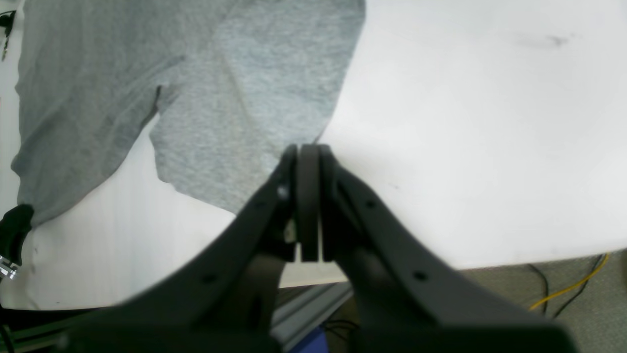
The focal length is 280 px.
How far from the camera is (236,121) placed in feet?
0.615

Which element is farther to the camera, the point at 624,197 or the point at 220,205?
the point at 220,205

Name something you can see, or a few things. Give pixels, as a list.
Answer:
- yellow cable (570, 288)

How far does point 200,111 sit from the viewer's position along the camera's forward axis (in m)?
0.208

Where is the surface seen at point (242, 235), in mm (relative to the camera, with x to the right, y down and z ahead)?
(-18, 15, 71)

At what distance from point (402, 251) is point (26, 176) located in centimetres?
61.8

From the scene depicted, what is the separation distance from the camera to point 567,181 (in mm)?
103

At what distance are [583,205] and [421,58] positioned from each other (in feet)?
0.289

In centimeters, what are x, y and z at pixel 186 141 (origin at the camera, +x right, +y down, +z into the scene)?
(-9.6, -2.6, 21.0)

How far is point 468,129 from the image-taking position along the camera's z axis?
0.120 m

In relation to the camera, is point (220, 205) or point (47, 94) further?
point (47, 94)

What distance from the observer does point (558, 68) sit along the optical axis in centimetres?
10.4

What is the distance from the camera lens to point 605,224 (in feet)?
0.319

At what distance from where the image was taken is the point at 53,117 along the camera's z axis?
14.86 inches

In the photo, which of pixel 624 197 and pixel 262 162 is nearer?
pixel 624 197

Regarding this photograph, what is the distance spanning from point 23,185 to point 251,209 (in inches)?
23.39

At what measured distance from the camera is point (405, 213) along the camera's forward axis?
0.134 meters

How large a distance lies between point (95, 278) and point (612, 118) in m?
0.446
